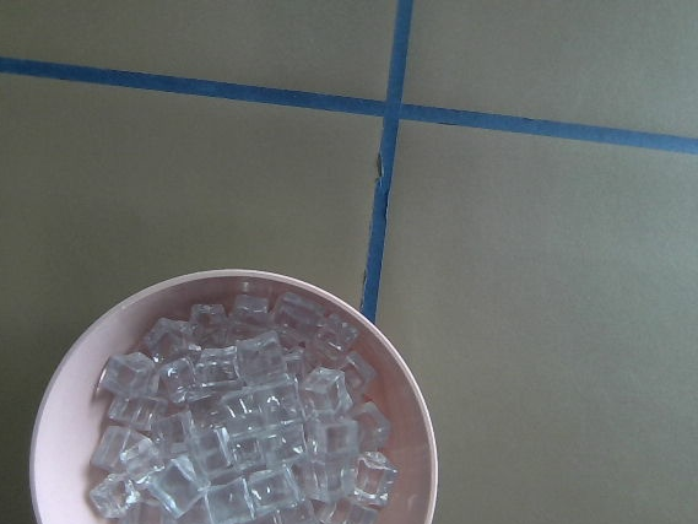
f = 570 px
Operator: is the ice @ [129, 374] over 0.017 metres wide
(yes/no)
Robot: Yes.
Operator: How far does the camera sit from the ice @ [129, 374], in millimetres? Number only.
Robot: 322
